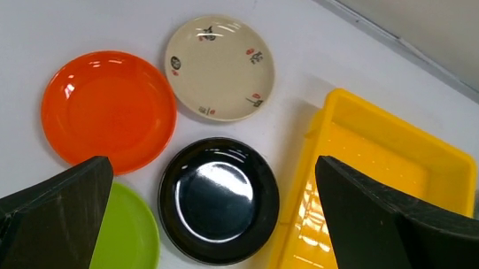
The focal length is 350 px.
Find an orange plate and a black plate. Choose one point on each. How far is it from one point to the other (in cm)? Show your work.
Orange plate: pixel (108, 103), depth ≈ 41.5 cm
Black plate: pixel (218, 197), depth ≈ 42.2 cm
Difference across the image ≈ 17.5 cm
Depth difference = 42.2 − 41.5 = 0.7 cm
Distance = √(difference across the image² + depth difference²) = √(17.5² + 0.7²) = 17.5 cm
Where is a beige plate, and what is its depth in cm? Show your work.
Location: (220, 65)
Edge pixels: (166, 68), (274, 68)
Apparent size = 274 − 166 = 108 px
Actual size ≈ 15.1 cm
Depth = focal length × actual size ÷ apparent size = 350 × 15.1 ÷ 108 = 48.9 cm
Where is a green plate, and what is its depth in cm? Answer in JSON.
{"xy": [127, 248], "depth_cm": 38.2}
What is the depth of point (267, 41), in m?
0.507
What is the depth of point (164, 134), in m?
0.421
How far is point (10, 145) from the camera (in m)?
0.376
